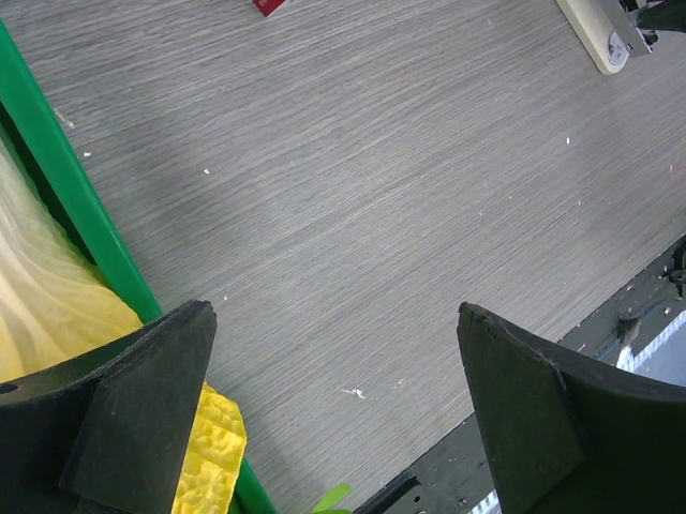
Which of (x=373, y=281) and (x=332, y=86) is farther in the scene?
(x=373, y=281)

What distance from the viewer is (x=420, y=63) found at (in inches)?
10.85

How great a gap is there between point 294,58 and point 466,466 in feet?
1.221

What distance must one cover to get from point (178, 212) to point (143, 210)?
0.017 m

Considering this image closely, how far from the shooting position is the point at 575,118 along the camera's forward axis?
0.360 metres

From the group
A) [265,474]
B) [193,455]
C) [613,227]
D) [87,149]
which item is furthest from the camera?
[613,227]

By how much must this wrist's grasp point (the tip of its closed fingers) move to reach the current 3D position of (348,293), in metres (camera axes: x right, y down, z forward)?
(0.007, 0.005, 0.139)

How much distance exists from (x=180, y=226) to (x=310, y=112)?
0.099 m

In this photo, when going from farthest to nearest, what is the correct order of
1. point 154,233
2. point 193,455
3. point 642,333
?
1. point 642,333
2. point 154,233
3. point 193,455

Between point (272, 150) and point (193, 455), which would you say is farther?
point (272, 150)

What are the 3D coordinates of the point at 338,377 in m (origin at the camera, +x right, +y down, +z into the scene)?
(-0.004, 0.084, 0.300)

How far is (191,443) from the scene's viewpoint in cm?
15.3

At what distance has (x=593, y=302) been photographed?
437 mm

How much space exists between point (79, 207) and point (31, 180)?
2.5 centimetres

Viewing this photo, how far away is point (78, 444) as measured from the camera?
0.072 meters

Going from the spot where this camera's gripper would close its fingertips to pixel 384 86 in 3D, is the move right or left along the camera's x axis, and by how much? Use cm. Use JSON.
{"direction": "right", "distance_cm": 2.9}

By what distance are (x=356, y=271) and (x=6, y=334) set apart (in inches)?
7.64

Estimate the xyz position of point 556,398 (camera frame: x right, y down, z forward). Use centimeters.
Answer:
(4.2, 2.8, 8.2)

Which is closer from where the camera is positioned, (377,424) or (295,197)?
(295,197)

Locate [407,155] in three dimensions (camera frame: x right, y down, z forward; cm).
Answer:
(4.3, -7.1, 28.7)

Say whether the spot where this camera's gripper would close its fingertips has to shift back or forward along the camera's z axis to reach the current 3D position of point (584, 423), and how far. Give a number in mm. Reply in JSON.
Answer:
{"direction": "back", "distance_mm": 76}

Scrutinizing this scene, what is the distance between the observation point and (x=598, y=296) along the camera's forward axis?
43.9 centimetres

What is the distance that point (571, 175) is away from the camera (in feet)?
1.228

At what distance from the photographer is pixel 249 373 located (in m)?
0.266

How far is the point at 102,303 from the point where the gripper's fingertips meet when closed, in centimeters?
8.7

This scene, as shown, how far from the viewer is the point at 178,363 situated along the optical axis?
116 millimetres

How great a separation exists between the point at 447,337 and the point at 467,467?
0.143m
